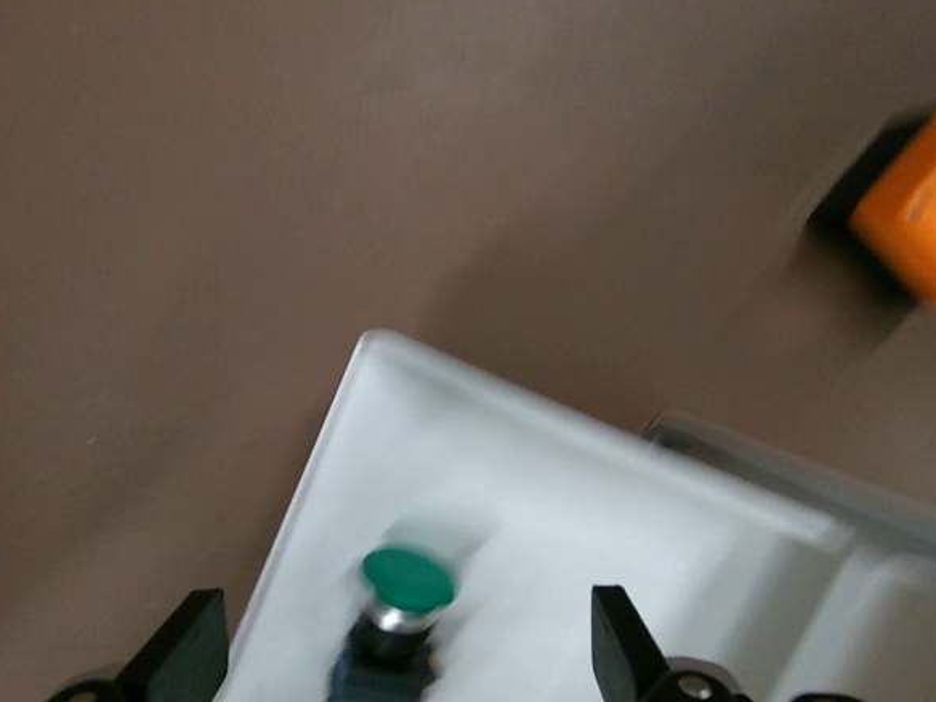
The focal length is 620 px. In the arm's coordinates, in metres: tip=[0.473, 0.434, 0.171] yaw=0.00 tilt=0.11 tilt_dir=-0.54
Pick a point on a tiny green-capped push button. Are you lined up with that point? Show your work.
Tiny green-capped push button: at (395, 627)
Spot straight below the gripper: (395, 438)
Error right in the picture ~ -0.004 m
Error up in the picture ~ -0.086 m
Picture right, in the arm's axes = (cos(yaw), sin(yaw)) = (cos(0.00), sin(0.00)) = (1.000, 0.000)
Picture up, in the arm's axes = (-sin(yaw), cos(yaw)) = (0.000, 1.000)
Move = error right * picture right + error up * picture up = -0.004 * (1.000, 0.000) + (-0.086) * (0.000, 1.000) = (-0.004, -0.086) m
Target = tip + move = (0.473, 0.434) + (-0.004, -0.086) = (0.469, 0.348) m
Length of the move = sqrt((-0.004)**2 + (-0.086)**2) = 0.086 m
Lined up (within 0.02 m)? 0.086 >= 0.02, so no
